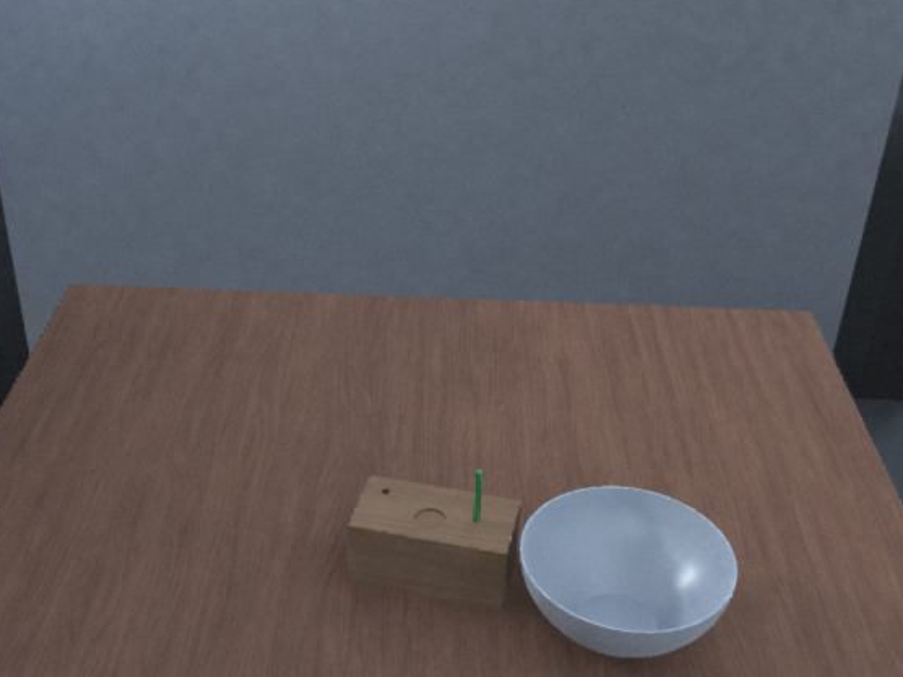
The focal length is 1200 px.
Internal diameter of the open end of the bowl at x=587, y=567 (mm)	165 mm
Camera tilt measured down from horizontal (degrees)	32°
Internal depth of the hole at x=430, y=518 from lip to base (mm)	3 mm
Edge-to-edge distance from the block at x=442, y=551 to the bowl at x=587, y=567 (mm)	11 mm
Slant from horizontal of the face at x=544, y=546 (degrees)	60°
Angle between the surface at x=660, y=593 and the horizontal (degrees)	40°
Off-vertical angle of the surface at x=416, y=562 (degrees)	0°
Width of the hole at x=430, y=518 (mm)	26 mm
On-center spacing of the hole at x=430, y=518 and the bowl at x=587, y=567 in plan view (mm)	163 mm
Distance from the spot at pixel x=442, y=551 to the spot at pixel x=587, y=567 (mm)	130 mm
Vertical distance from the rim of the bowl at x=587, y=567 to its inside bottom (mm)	73 mm
